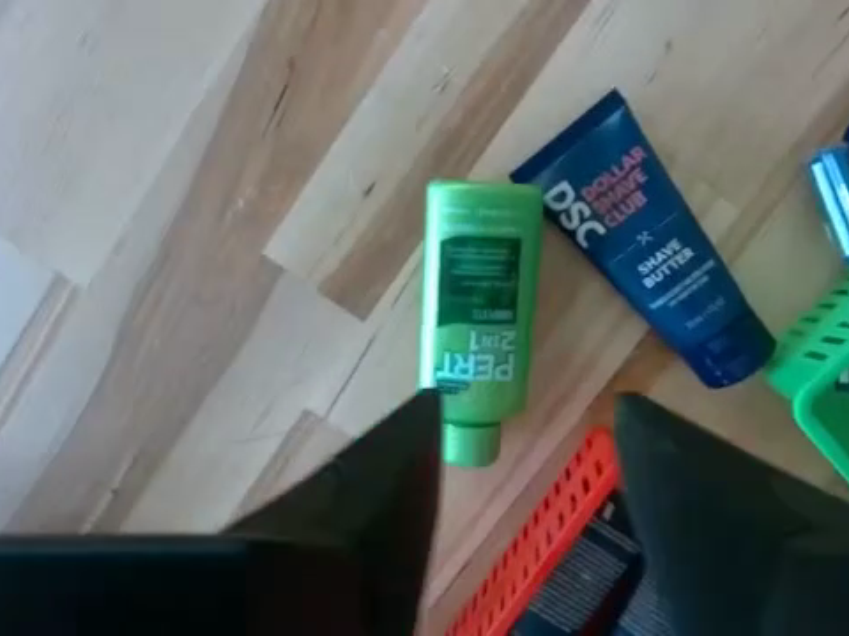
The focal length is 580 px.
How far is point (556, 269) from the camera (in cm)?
20.9
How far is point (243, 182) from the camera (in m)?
0.20
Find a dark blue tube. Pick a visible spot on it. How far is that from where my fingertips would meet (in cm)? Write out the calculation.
Where the fingertips would meet: at (529, 423), depth ~ 11.0 cm
Dark blue tube: at (650, 239), depth ~ 18.8 cm
Forward = object depth - fingertip depth = 18.8 - 11.0 = 7.8 cm
Right of the fingertips ~ 4.7 cm
Down from the fingertips ~ -4.7 cm
Total distance = sqrt(forward**2 + right**2 + down**2) = sqrt(7.8**2 + 4.7**2 + (-4.7)**2) = 10.2 cm
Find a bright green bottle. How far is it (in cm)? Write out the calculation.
Pixel: (476, 327)
Edge pixels: (470, 467), (485, 183)
Size in pixels = sqrt((485 - 470)**2 + (467 - 183)**2) = 284 px
Actual size ~ 9.5 cm
Distance from the camera = focal length * actual size / size in pixels = 580 * 9.5 / 284 = 19.4 cm
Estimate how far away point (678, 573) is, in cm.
7.7
